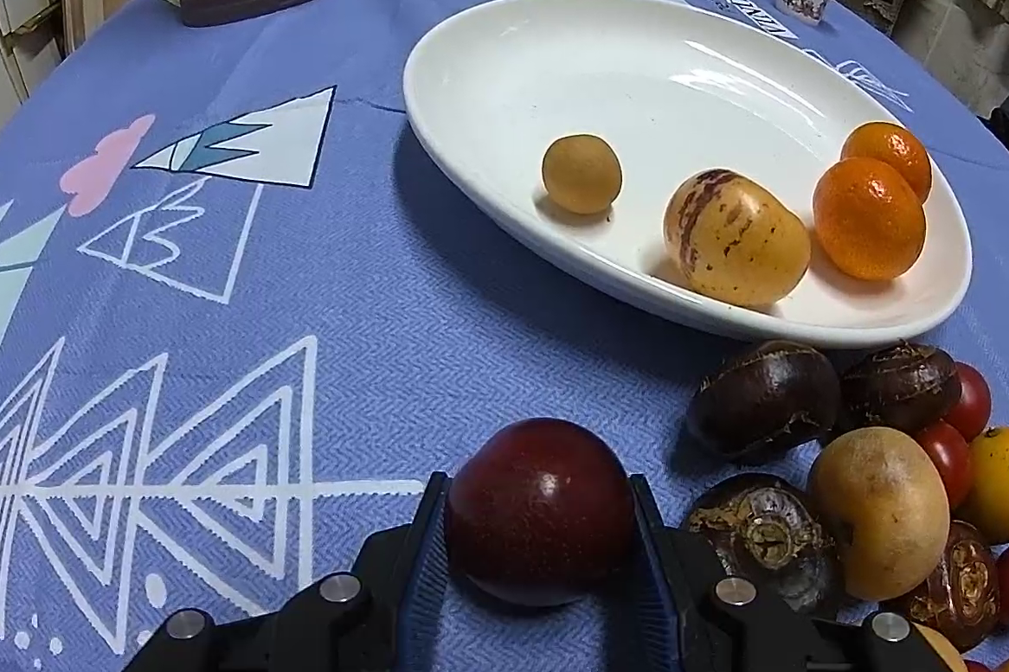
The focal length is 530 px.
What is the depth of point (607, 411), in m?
0.147
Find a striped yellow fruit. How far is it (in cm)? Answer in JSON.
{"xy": [737, 239], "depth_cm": 13.4}
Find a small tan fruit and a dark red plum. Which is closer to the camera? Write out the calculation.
Small tan fruit: pixel (581, 174), depth ≈ 16.1 cm
Dark red plum: pixel (540, 521), depth ≈ 9.3 cm
Compare the depths: 9.3 < 16.1
Closer: dark red plum
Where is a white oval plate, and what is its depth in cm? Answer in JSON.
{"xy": [625, 53], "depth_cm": 26.5}
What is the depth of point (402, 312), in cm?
15.9
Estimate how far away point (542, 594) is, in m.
0.098
